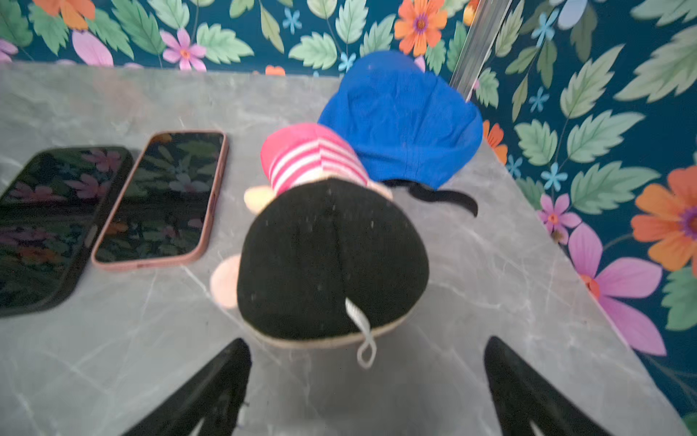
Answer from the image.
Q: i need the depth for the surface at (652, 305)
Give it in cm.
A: 23.4
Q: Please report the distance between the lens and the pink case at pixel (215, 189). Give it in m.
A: 0.231
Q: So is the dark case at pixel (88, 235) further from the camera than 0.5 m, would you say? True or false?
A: False
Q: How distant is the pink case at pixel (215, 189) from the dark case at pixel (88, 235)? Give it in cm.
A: 9.2
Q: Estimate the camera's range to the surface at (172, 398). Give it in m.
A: 0.064
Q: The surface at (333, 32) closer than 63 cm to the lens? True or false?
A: True
